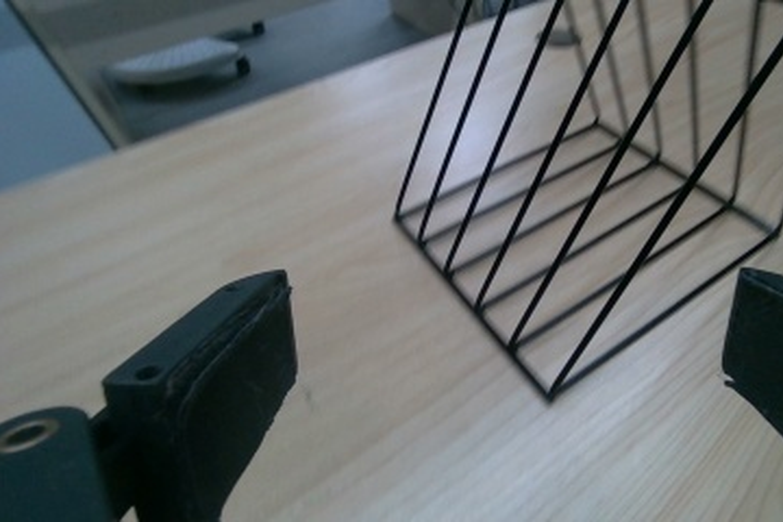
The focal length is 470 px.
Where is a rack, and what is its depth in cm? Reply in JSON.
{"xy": [557, 216], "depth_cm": 31.3}
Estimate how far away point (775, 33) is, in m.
0.481
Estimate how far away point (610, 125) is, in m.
0.384
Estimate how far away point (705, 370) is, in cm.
23.7
